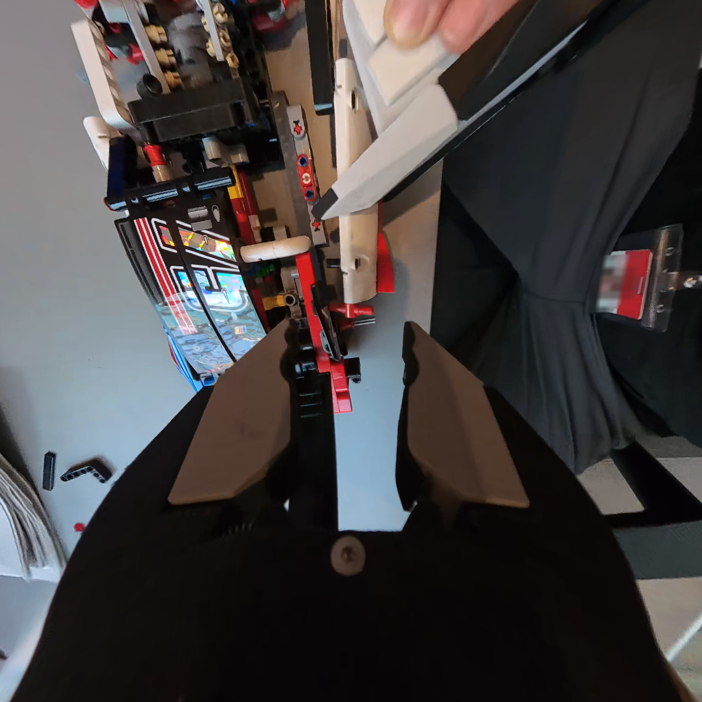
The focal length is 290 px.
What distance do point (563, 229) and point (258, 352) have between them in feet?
1.05

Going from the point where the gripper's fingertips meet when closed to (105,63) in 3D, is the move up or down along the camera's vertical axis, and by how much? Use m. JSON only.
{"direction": "up", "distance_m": 0.113}

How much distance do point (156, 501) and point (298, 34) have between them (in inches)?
8.67

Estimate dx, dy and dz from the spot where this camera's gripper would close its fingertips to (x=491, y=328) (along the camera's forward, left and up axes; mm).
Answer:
(264, -199, 17)

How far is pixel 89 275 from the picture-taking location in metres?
0.21

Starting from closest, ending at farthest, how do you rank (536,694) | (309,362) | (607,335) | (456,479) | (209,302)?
1. (536,694)
2. (456,479)
3. (209,302)
4. (309,362)
5. (607,335)

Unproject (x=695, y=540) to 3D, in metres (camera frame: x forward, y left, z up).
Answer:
(0.295, -0.345, -0.190)

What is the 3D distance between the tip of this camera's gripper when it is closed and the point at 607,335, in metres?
0.31

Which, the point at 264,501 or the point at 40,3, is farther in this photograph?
the point at 40,3

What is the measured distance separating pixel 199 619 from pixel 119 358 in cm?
25.2

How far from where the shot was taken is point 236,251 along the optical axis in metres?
0.14

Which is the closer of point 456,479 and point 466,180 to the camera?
point 456,479

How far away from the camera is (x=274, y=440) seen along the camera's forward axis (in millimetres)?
75

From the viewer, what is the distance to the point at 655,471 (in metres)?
0.38

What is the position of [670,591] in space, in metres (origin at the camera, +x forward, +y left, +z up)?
(1.403, -1.523, -1.145)

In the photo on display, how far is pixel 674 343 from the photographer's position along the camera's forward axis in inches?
9.78

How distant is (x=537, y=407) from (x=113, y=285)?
0.46 m

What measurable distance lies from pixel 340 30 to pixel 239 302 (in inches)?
5.65

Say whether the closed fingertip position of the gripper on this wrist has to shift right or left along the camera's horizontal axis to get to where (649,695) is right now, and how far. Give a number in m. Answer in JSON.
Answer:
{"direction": "right", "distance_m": 0.040}

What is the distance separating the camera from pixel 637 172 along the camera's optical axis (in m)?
0.24

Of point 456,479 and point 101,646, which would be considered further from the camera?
point 456,479

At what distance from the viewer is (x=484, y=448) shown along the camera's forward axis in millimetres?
73

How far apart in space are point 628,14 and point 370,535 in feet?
0.61

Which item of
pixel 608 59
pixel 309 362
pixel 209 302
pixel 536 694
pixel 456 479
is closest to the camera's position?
pixel 536 694

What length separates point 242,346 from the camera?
0.523 ft

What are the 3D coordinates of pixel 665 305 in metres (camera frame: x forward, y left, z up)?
(0.233, -0.249, 0.036)

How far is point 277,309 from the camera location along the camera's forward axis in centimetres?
17.7
